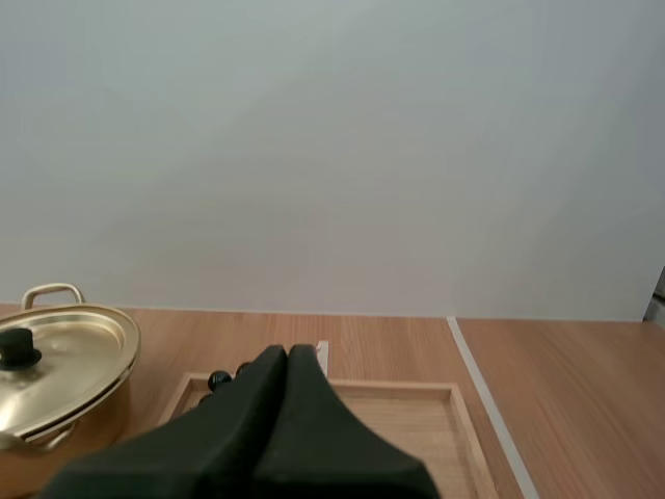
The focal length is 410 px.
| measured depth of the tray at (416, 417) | 0.361 meters |
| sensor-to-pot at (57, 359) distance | 0.322 meters |
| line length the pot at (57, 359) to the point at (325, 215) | 0.289 meters |
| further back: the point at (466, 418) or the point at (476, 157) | the point at (476, 157) |
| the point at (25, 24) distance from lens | 0.390 meters |
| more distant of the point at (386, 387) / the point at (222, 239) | the point at (222, 239) |
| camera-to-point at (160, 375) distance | 0.415 meters |
